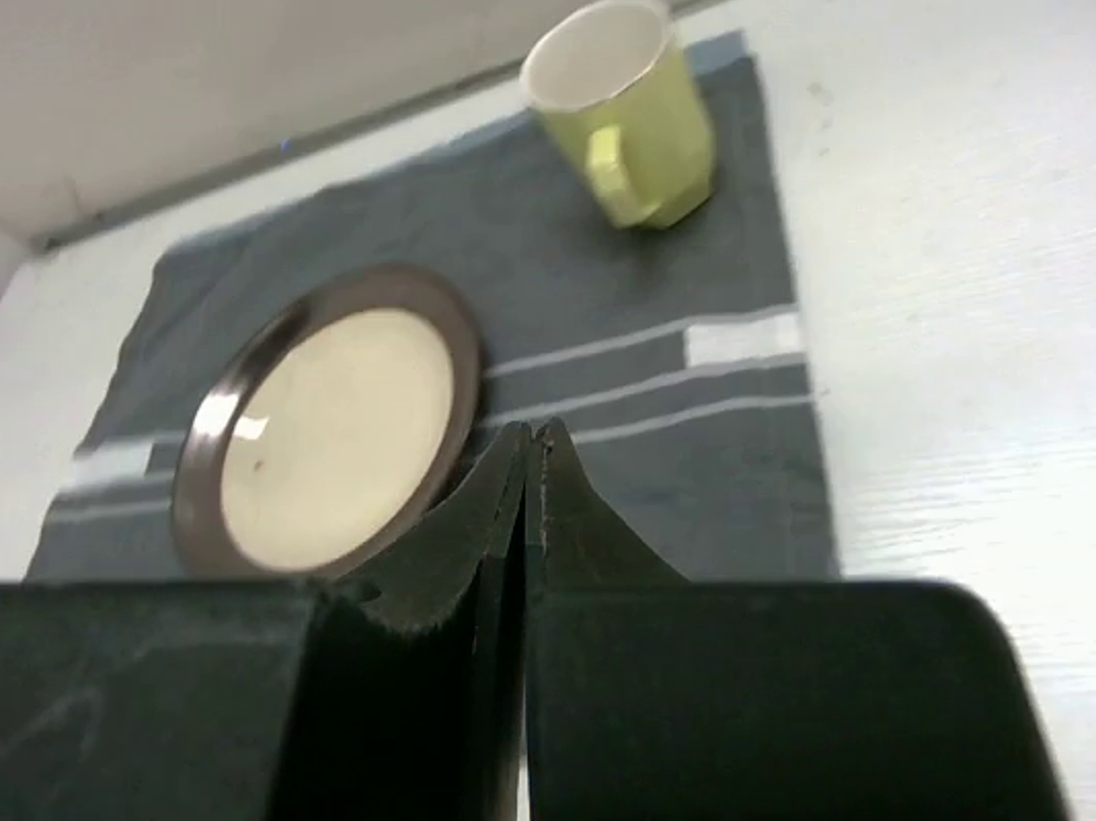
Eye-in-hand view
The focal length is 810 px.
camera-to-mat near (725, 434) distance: 38 cm
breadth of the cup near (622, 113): 8 cm
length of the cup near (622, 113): 13 cm
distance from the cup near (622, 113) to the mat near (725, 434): 16 cm
